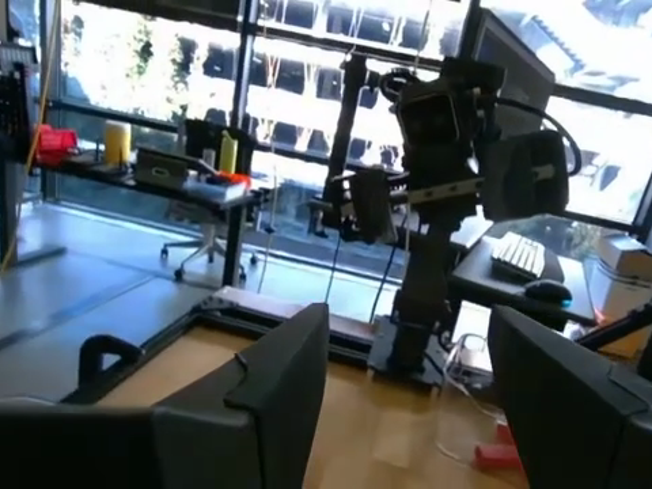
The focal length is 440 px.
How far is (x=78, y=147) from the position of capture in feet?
7.524

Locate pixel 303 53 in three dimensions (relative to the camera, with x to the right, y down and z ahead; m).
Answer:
(-0.154, -1.382, 3.216)

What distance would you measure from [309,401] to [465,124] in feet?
1.111

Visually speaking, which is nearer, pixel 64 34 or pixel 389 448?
pixel 389 448

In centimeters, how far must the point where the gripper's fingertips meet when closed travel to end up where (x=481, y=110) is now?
33.7

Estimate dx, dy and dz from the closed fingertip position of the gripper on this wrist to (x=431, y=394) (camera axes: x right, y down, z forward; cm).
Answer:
(14.3, 21.4, 56.1)

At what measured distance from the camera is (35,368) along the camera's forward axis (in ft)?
6.286

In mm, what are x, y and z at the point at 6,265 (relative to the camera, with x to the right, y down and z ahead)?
(-1810, 121, 2678)

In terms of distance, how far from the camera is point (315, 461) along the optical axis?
1.688ft

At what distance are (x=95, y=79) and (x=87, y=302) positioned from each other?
1981 mm

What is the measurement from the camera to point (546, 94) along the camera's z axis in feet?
4.004

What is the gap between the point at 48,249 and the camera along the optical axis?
9.984 ft

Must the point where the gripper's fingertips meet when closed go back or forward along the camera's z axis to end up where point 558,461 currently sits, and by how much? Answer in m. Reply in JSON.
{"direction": "back", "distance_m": 0.039}

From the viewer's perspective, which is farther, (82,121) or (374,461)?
(82,121)

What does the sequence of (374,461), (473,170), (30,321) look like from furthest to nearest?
(30,321)
(374,461)
(473,170)

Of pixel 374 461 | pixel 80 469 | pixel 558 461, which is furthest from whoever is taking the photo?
pixel 374 461

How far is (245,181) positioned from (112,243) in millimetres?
1645

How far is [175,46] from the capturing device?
133.52 inches

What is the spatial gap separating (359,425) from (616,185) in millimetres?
3173

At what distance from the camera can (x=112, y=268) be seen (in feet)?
9.655

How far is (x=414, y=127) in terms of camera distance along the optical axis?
0.364 m

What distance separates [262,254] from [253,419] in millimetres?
3243

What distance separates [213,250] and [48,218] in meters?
1.427

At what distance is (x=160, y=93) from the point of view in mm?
3506

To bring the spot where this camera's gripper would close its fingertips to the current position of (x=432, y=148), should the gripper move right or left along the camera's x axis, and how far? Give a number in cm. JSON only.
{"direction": "right", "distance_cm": 6.9}

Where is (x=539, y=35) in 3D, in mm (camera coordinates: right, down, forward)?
(1432, -1399, 2803)

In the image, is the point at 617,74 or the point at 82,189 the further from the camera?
the point at 82,189
